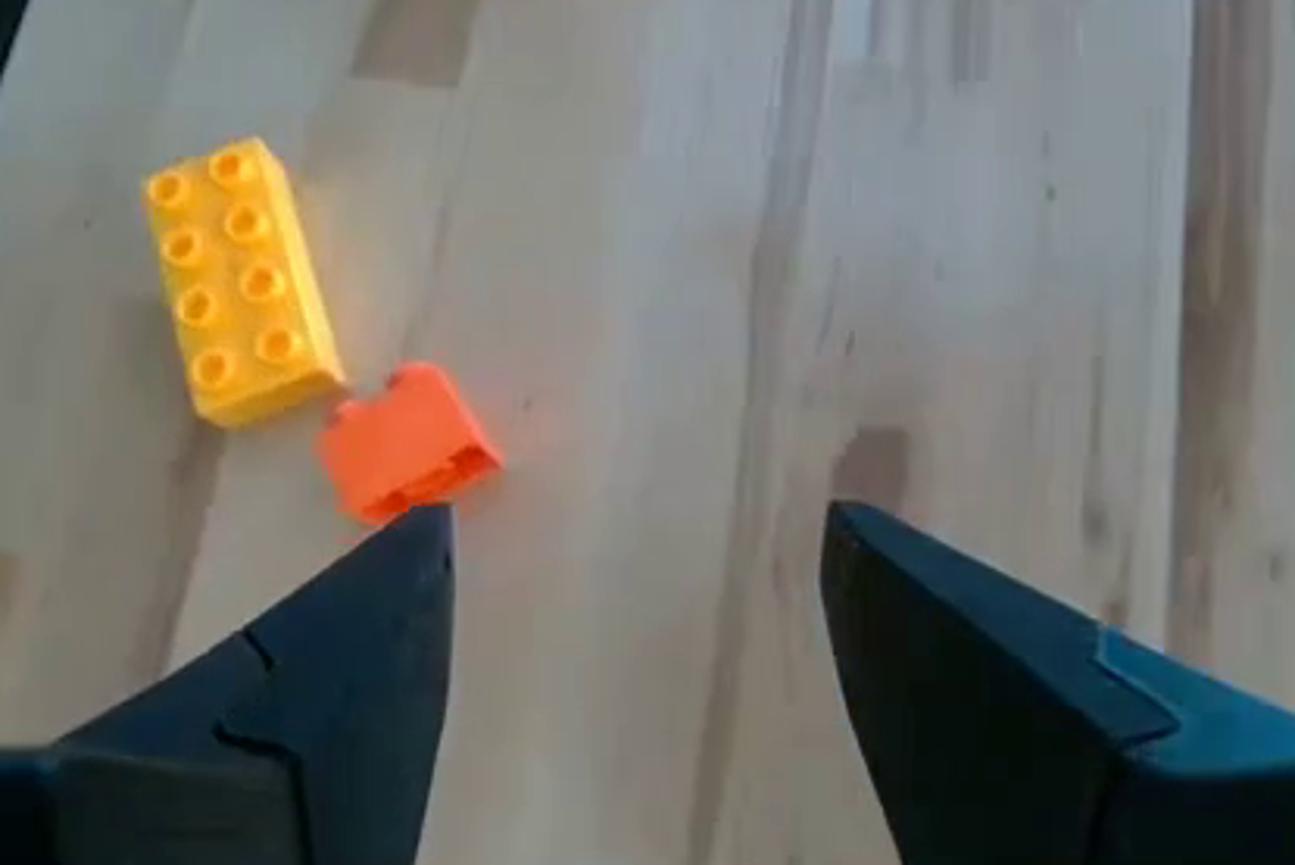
### What would you say the width of the yellow block @ (238, 279) is?
Options: 34 millimeters | 51 millimeters | 77 millimeters | 23 millimeters
34 millimeters

### Let me know the length of the yellow block @ (238, 279).
Options: 17 millimeters | 67 millimeters | 27 millimeters | 42 millimeters
67 millimeters

### How far off is the small orange block @ (404, 444) from the yellow block @ (238, 279)?
Options: 32 millimeters | 63 millimeters | 16 millimeters | 8 millimeters
63 millimeters

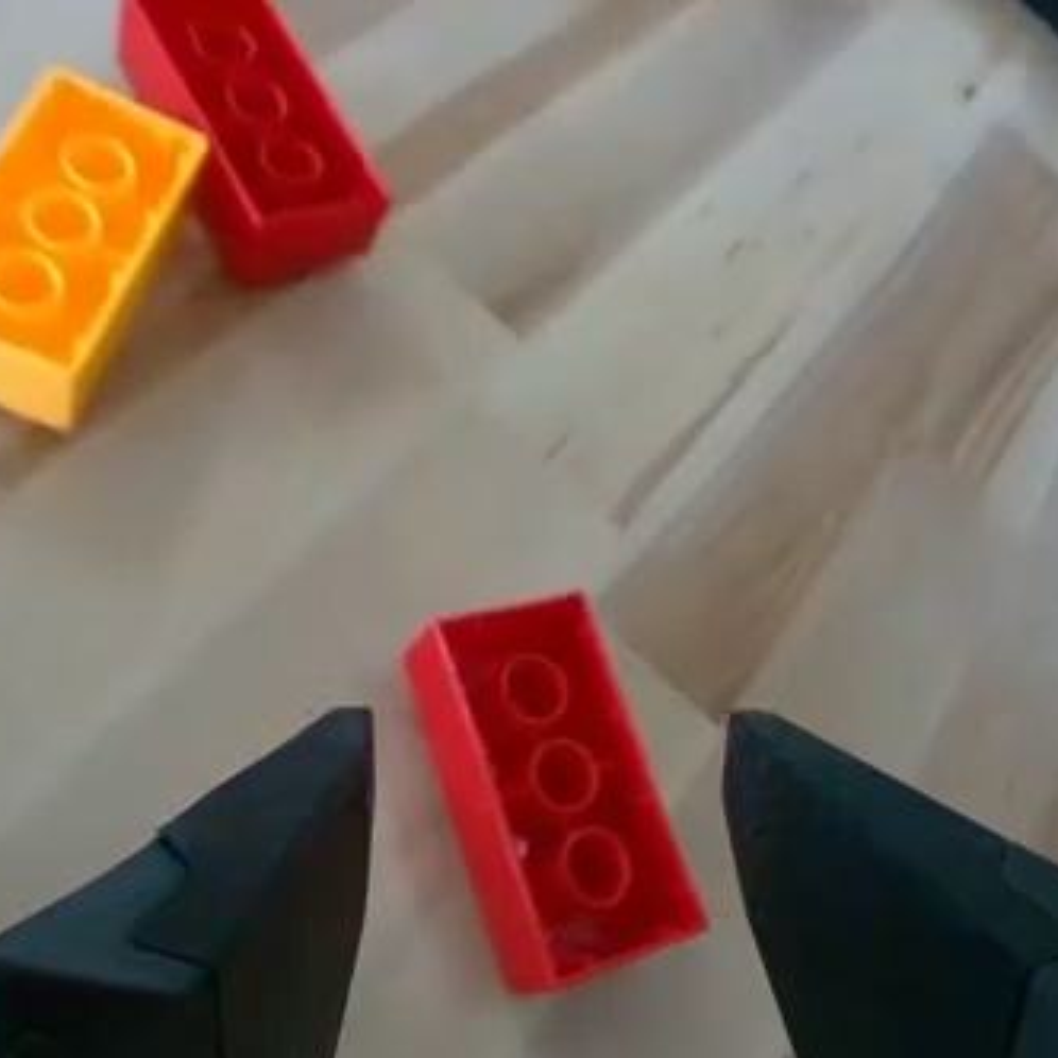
### What would you say the width of the red brick is?
Options: 36 millimeters | 54 millimeters
36 millimeters

### Let me know the length of the red brick.
Options: 40 millimeters | 159 millimeters | 64 millimeters | 101 millimeters
64 millimeters

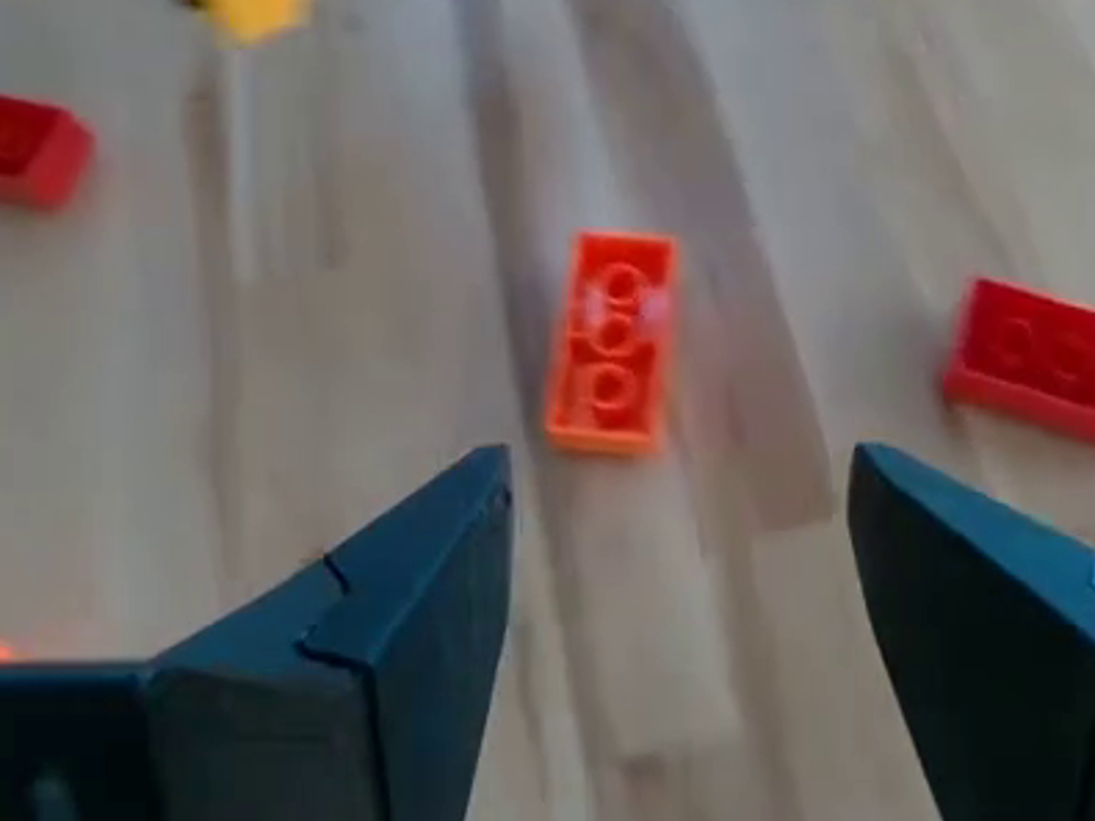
### What would you say the width of the orange block is?
Options: 14 millimeters | 21 millimeters | 33 millimeters
33 millimeters

### Let me know the length of the orange block.
Options: 96 millimeters | 67 millimeters
67 millimeters

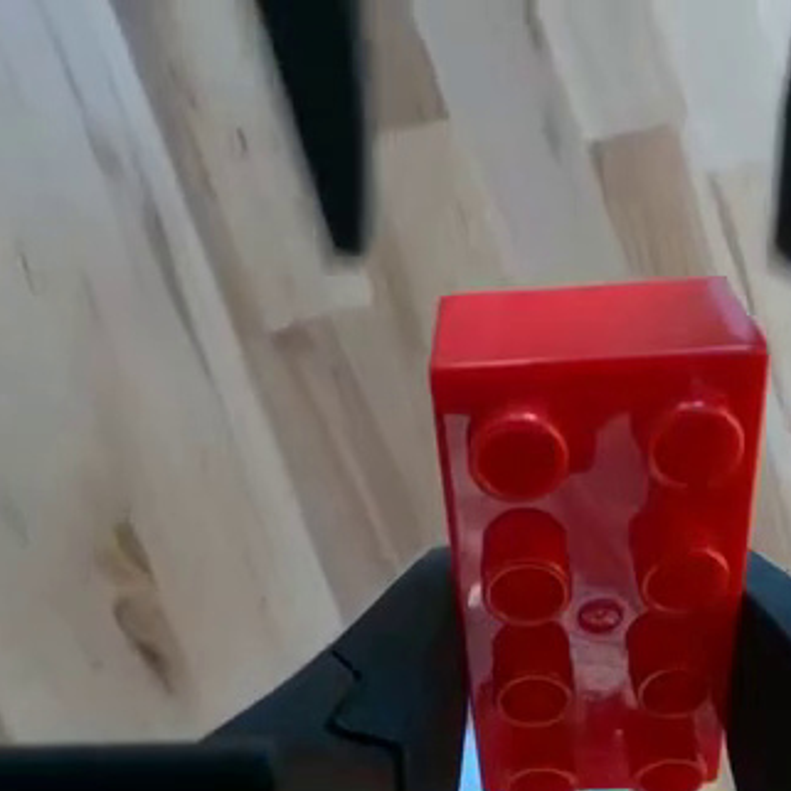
### What would you say the width of the red studded block is?
Options: 15 millimeters | 125 millimeters | 31 millimeters | 62 millimeters
31 millimeters

### Let me know the length of the red studded block.
Options: 132 millimeters | 61 millimeters | 28 millimeters | 13 millimeters
61 millimeters

